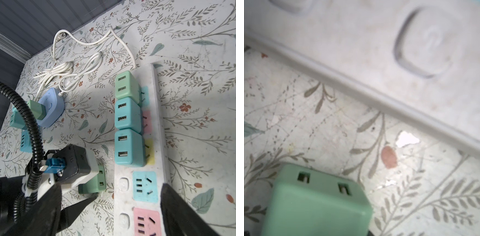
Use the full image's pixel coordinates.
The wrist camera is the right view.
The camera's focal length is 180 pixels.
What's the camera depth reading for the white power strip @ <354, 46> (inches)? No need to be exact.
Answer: ~2 inches.
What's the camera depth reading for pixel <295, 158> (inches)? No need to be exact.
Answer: ~3 inches.
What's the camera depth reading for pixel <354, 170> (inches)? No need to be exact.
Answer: ~4 inches.
